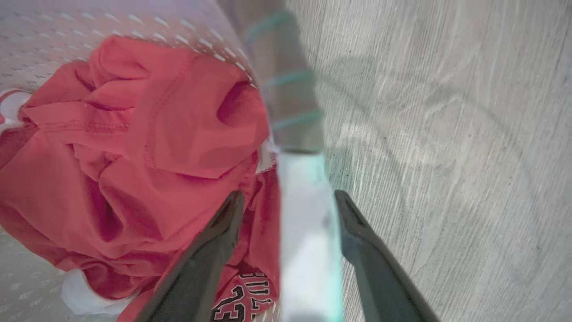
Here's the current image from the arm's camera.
1. Find the distance between point (241, 113) and point (357, 169). I need it in cm. Number only.
11.8
2. What's the distance from my viewpoint to point (346, 61) (cm)? Number only.
18.4
3. Could you figure out which of point (392, 45) and point (141, 226) is farther away?
point (392, 45)
